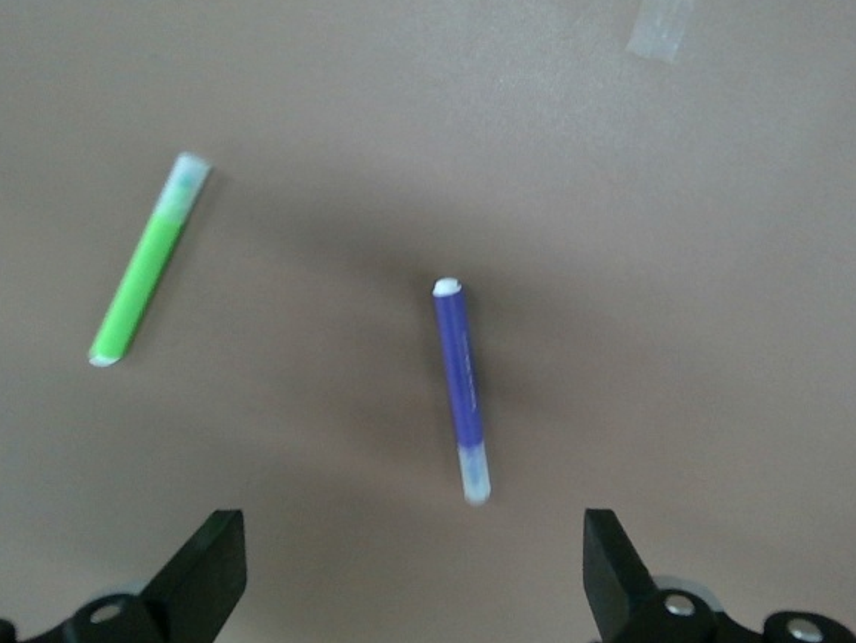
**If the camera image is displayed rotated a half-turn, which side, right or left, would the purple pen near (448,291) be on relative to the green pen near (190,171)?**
Left

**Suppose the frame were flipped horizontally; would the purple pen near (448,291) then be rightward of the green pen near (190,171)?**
No

